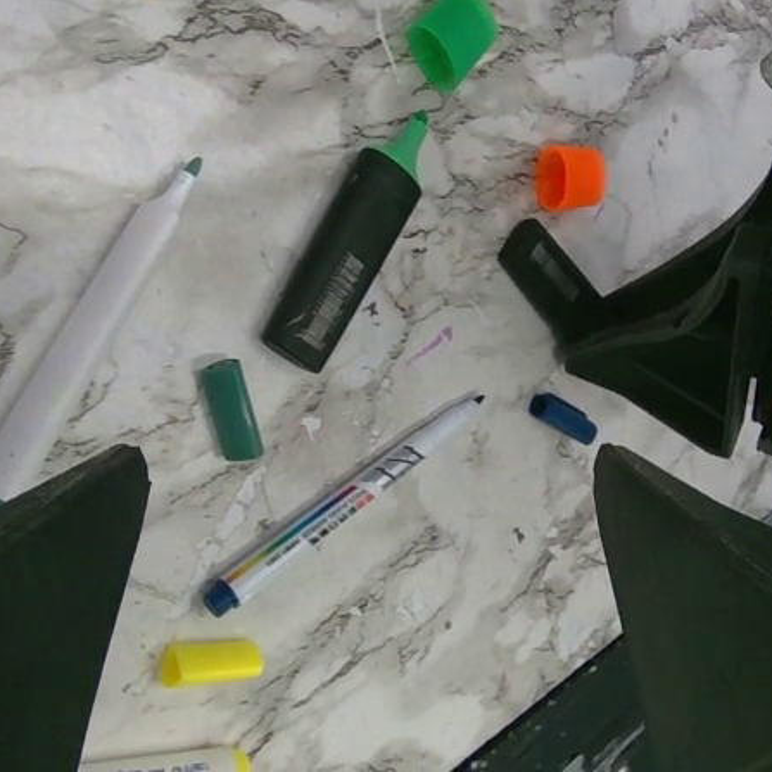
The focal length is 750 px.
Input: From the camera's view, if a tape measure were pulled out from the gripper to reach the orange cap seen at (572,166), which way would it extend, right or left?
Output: Right
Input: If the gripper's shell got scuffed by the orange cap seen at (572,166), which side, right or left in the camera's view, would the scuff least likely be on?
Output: Left
